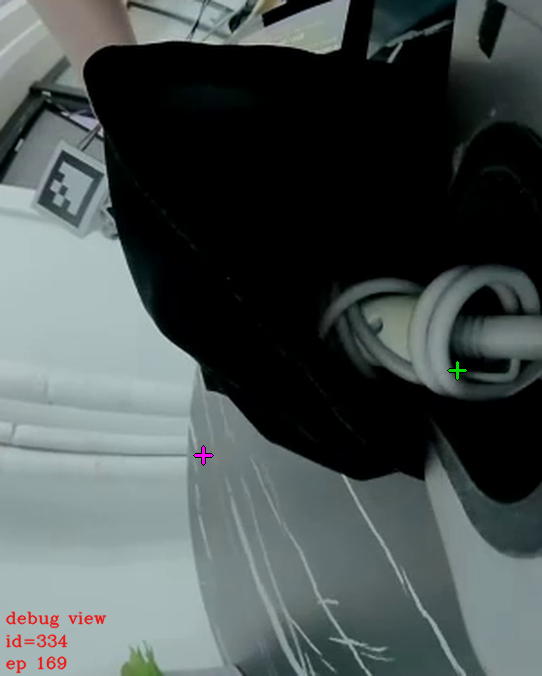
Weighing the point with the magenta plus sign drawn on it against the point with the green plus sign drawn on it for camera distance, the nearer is the point with the green plus sign drawn on it.
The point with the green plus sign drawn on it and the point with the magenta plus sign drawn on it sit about 0.416 m from each other.
